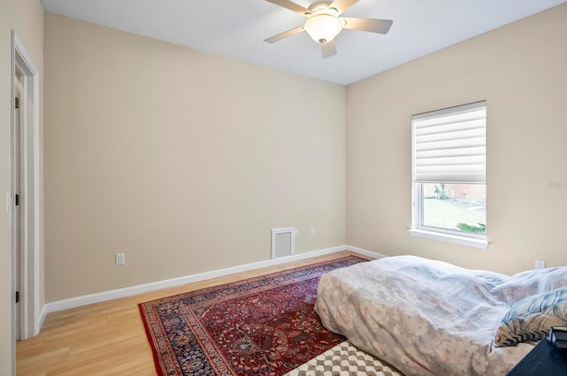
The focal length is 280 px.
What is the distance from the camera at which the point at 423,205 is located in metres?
3.81

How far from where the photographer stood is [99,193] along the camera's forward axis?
2.82 metres

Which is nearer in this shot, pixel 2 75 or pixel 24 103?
pixel 2 75

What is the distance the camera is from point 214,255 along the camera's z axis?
350 cm

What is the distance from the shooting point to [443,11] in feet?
8.47

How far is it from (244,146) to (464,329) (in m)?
2.93

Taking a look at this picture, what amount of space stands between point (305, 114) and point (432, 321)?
3.26 meters

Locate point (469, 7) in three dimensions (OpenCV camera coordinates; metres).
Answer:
(1.70, -1.65, 2.53)

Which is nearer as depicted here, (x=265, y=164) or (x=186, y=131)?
(x=186, y=131)

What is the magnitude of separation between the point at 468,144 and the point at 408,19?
155cm

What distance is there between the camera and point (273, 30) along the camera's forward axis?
9.49 feet

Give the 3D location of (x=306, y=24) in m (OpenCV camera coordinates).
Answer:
(0.19, -1.37, 2.32)

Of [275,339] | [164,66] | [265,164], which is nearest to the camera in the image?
[275,339]

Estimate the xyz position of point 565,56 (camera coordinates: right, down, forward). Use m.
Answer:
(2.55, -1.19, 2.50)

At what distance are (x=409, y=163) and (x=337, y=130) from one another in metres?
1.31

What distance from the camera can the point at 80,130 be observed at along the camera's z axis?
2.72 m

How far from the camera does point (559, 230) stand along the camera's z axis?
8.44 ft

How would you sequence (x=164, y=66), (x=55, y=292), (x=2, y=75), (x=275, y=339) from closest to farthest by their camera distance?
(x=2, y=75)
(x=275, y=339)
(x=55, y=292)
(x=164, y=66)

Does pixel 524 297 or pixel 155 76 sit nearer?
pixel 524 297

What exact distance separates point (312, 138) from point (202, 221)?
208cm

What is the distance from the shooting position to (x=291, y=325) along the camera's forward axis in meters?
2.33

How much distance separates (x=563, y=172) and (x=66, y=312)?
4752 millimetres

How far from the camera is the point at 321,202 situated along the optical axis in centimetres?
447
